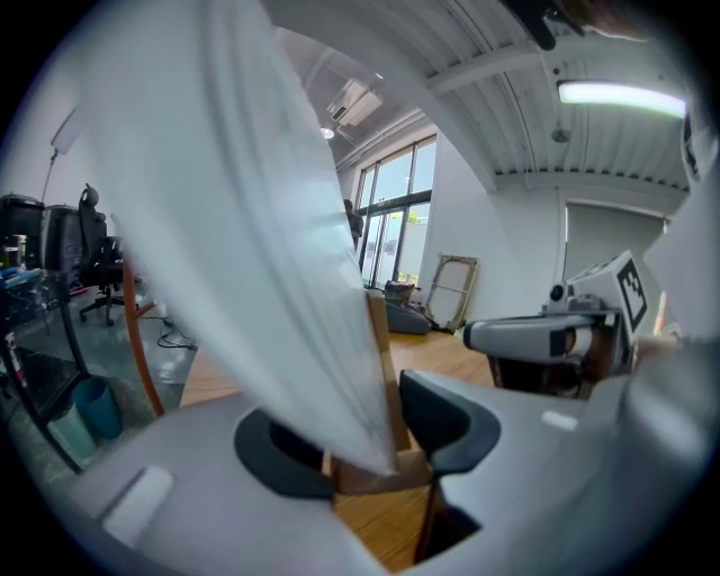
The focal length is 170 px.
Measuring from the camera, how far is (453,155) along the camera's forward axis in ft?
8.788

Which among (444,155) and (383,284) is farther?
(383,284)

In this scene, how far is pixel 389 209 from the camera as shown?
4.487 m

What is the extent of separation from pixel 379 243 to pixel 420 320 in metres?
4.361

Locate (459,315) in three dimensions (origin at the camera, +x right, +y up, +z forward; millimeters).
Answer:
(1498, -439, 2417)

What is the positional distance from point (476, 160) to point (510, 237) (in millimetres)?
1232

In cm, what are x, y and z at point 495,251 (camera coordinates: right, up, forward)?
(204.6, 55.7, 221.1)

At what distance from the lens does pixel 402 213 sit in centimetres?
424.8

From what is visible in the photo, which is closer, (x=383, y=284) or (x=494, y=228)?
(x=494, y=228)

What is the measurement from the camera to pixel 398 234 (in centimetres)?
432.0

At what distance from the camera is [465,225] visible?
2608 millimetres

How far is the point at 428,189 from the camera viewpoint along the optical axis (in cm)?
358.1

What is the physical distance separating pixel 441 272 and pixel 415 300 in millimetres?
743

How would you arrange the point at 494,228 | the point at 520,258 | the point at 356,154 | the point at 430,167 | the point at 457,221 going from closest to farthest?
the point at 520,258 → the point at 494,228 → the point at 457,221 → the point at 430,167 → the point at 356,154

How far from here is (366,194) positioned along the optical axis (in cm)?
544.6

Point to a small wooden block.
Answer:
(377, 474)

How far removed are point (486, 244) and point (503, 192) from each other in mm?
916

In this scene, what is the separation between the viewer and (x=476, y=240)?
2.454 metres
